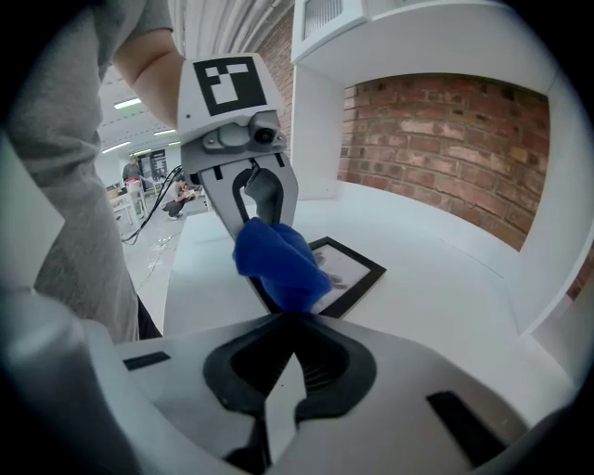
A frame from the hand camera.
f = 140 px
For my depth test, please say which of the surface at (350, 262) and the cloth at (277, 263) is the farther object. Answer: The surface at (350, 262)
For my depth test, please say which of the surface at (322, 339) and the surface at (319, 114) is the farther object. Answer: The surface at (319, 114)
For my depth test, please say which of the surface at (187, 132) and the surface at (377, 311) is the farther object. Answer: The surface at (377, 311)
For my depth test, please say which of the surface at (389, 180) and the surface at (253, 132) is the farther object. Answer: The surface at (389, 180)
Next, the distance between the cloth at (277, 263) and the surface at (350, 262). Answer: 14.3 cm
